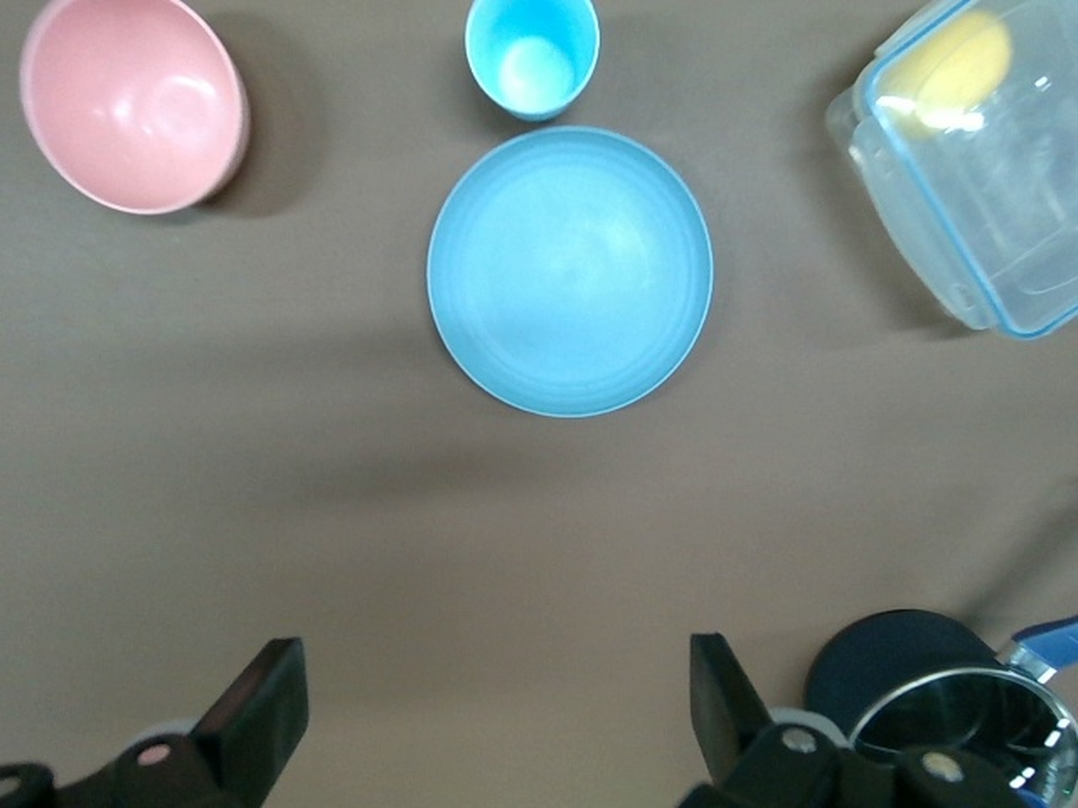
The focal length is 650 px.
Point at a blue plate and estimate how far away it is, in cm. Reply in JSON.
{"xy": [571, 271], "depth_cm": 47.4}
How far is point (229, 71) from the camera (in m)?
0.40
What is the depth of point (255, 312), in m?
0.48
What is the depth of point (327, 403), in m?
0.50
